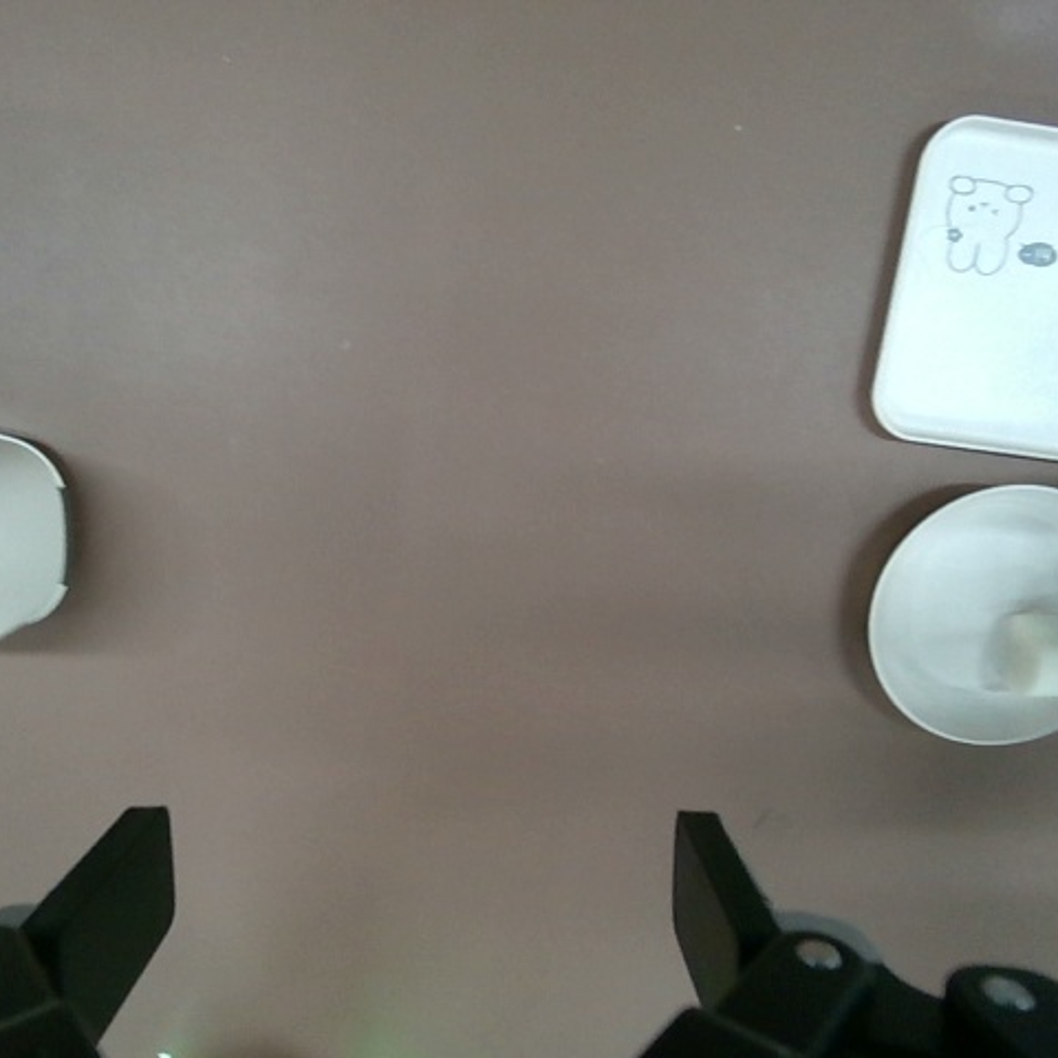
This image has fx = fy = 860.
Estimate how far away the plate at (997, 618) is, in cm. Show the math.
Physical span ≈ 20.1 cm
Opposite edges: (1007, 486), (1007, 743)
Span in pixels = 743 - 486 = 257 px
Depth = focal length × physical span / span in pixels = 860 × 20.1 / 257 = 67.3 cm
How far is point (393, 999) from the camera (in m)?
0.69
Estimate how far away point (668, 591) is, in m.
0.64
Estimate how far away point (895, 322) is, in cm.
60.4
